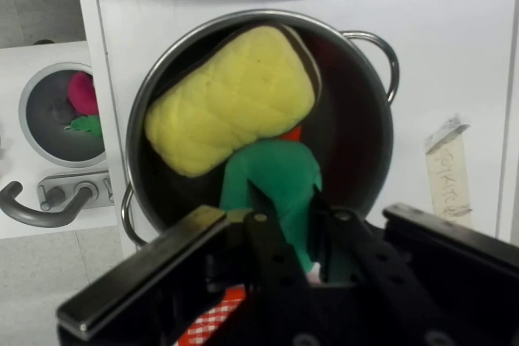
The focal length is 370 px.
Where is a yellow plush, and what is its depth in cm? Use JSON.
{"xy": [244, 97], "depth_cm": 15.3}
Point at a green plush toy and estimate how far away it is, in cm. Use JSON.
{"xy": [276, 163], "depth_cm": 15.4}
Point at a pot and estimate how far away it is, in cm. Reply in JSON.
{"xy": [347, 122], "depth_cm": 18.5}
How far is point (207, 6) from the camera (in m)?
0.204
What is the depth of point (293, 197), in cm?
14.4
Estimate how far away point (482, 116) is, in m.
0.230
